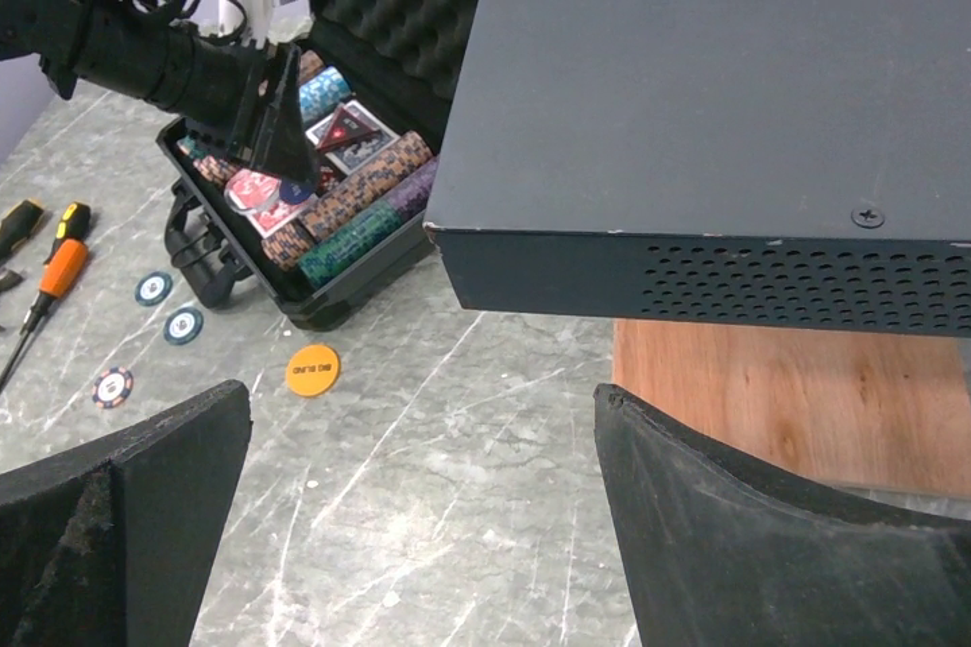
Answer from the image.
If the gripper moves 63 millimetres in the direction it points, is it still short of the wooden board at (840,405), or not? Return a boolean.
True

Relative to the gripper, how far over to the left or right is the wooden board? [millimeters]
It comes to 271 millimetres right.

